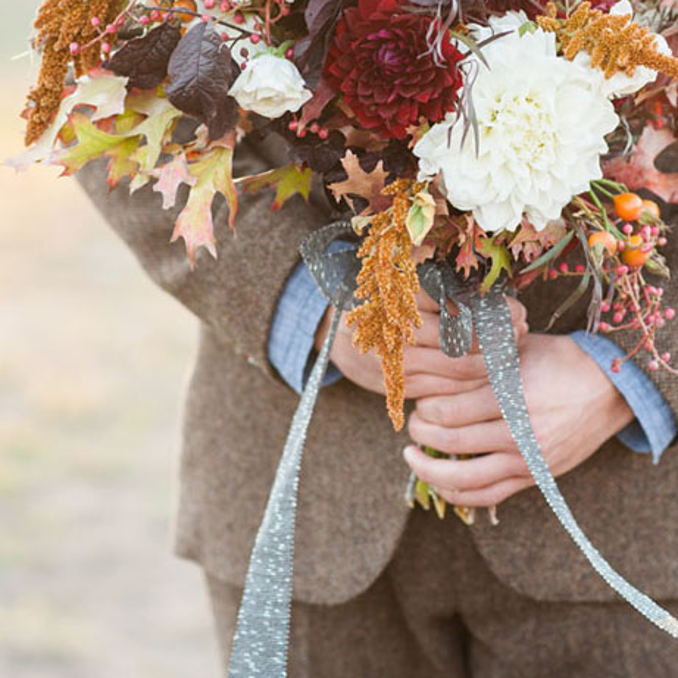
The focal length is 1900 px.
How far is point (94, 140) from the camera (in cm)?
103.6
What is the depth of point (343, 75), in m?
0.979
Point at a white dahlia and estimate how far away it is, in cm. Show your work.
Pixel: (521, 130)
Edges: (483, 227), (553, 36)
Span in the image = √((553 − 483)² + (227 − 36)²) = 203 px
Physical span ≈ 10.6 cm
Depth = focal length × physical span ÷ span in the image = 1900 × 10.6 ÷ 203 = 99.2 cm
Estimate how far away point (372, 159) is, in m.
1.023
